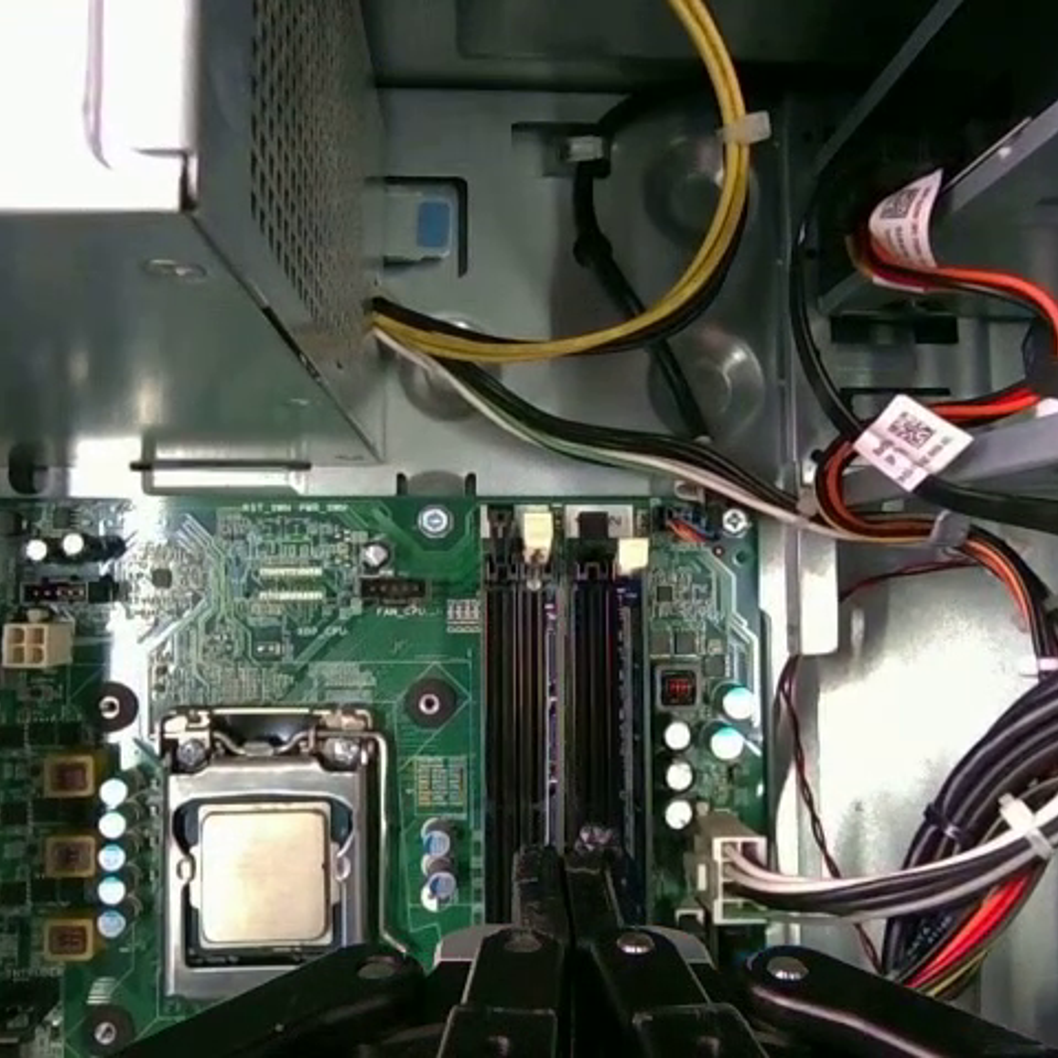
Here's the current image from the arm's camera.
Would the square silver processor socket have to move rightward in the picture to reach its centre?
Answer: Yes.
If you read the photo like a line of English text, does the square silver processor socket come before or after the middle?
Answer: Before.
